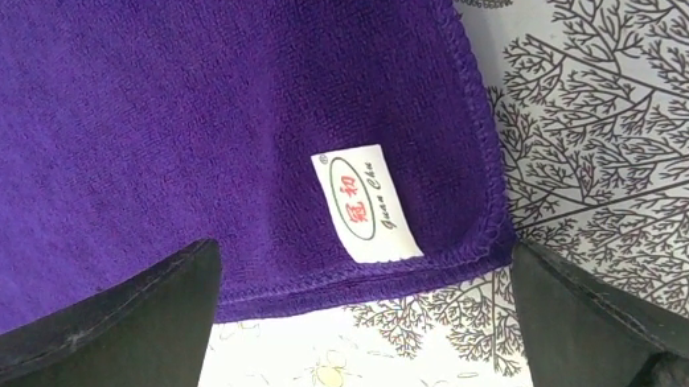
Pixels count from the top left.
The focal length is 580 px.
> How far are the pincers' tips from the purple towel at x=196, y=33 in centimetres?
7.8
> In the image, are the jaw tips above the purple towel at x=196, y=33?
no
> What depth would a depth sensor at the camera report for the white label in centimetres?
15.8
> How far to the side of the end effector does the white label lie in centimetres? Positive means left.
0.3
